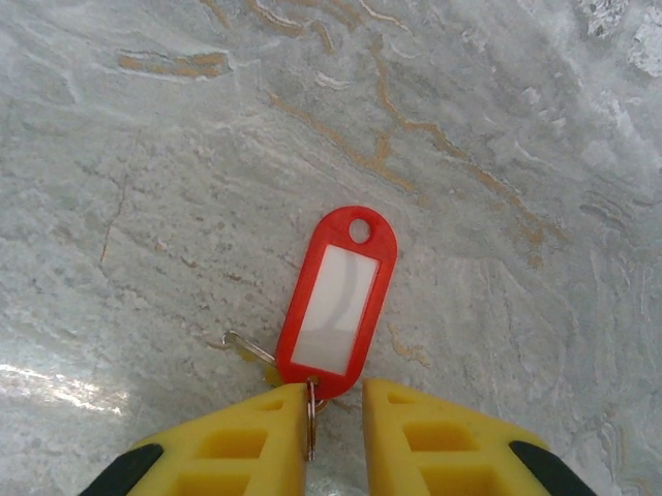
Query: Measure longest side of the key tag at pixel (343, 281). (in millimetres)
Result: around 44 mm
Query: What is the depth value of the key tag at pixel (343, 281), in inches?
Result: 4.0 in.
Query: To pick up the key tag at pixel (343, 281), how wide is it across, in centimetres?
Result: Best guess: 2.2 cm.
